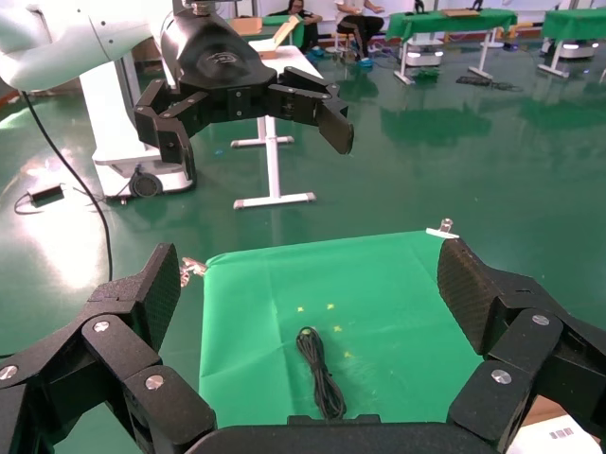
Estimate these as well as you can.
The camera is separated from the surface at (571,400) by 0.099 meters.
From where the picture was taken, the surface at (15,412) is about 0.072 meters away.
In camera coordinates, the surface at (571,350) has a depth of 0.101 meters.
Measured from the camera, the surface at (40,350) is 0.091 meters away.
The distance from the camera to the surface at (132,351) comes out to 0.090 meters.
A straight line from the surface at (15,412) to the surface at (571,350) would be 0.120 meters long.
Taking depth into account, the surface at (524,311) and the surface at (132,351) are 0.095 meters apart.
